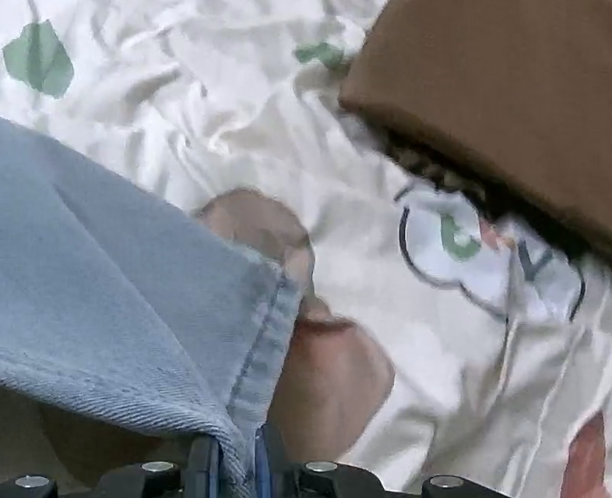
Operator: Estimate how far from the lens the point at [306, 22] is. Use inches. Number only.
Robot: 17
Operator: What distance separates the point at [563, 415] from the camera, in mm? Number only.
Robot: 372
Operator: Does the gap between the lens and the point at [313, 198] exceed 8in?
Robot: Yep.
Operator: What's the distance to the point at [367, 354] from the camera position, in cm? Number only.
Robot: 31
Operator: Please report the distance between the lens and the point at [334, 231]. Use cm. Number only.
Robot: 35
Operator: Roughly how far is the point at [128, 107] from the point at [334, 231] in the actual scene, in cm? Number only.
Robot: 15
